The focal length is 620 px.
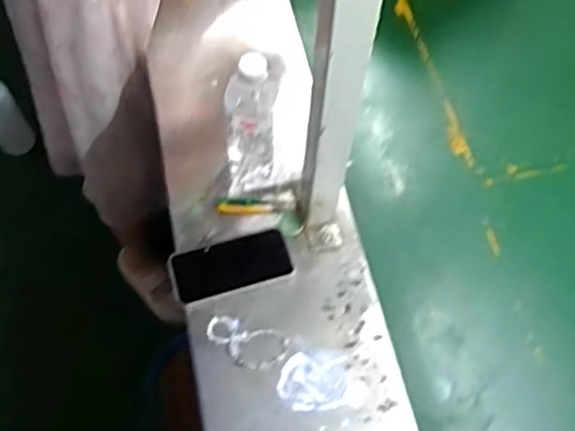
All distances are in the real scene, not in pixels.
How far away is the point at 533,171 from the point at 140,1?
616 millimetres

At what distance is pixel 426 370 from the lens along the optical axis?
76.0cm

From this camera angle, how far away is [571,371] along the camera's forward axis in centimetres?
76.2

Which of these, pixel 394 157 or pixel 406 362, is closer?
pixel 406 362

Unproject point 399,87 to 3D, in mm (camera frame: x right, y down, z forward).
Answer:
(171, -194, 932)

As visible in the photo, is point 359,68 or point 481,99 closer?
point 359,68

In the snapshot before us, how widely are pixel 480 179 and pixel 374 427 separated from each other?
0.38 metres

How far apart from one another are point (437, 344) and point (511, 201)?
23.5 centimetres

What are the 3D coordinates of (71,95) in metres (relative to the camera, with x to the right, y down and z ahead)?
(-0.345, -0.192, 0.991)

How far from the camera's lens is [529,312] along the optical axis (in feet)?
2.61

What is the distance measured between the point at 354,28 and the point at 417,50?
0.51 metres

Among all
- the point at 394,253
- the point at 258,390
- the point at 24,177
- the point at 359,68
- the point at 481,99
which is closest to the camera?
the point at 359,68

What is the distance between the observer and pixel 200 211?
826 millimetres

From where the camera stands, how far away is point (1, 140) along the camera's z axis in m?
1.60

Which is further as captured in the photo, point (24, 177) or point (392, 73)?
point (24, 177)

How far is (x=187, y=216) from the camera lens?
815mm

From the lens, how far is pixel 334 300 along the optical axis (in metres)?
0.76

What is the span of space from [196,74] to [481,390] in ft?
1.91

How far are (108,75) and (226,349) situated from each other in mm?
479

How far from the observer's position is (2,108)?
150.2cm

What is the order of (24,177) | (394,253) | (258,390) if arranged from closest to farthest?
(258,390)
(394,253)
(24,177)

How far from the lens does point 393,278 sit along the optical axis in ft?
2.66

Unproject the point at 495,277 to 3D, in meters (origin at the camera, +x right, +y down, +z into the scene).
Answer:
(0.275, 0.082, 0.816)
